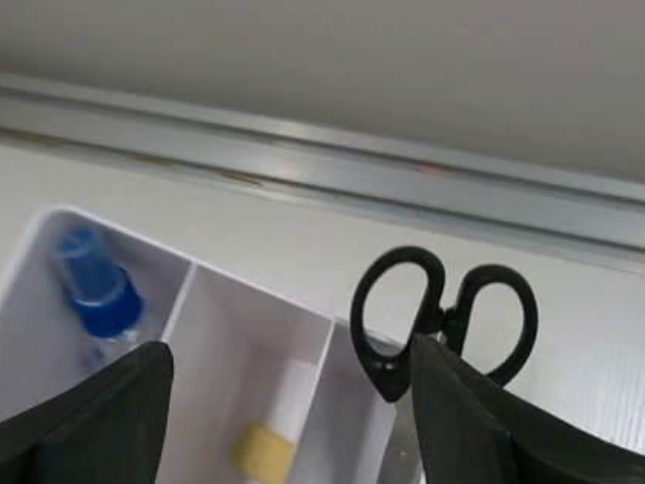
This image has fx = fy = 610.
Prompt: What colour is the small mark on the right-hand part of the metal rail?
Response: The small mark on the rail is pinkish red.

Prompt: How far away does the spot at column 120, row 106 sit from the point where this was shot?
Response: 39.5 cm

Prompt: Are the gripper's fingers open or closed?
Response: The gripper is open, with a wide gap between its two fingers.

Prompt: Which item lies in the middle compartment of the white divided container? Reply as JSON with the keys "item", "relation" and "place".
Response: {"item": "yellow block", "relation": "in", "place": "middle compartment of the white divided container"}

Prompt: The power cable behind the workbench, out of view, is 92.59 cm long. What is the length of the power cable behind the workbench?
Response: The power cable behind the workbench is 92.59 cm long.

